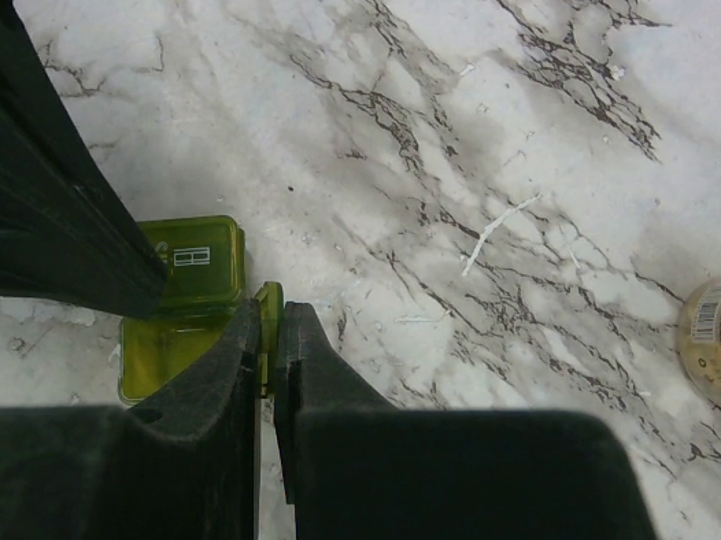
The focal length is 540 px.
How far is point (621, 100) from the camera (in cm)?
20.7
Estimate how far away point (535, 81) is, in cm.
20.9
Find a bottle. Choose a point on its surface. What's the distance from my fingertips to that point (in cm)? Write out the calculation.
Where the fingertips would meet: at (276, 311), depth ≈ 14.9 cm
Bottle: at (707, 318), depth ≈ 17.5 cm
Forward = object depth - fingertip depth = 17.5 - 14.9 = 2.6 cm
Right of the fingertips ≈ 14.0 cm
Down from the fingertips ≈ 0.6 cm
Distance = √(forward² + right² + down²) = √(2.6² + 14.0² + 0.6²) = 14.3 cm
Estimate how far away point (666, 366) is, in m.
0.188
